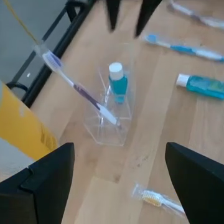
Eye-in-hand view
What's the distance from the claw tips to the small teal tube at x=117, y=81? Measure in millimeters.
254 millimetres, roughly.
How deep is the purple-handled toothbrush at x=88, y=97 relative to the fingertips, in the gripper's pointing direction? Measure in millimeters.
Approximately 226 millimetres.
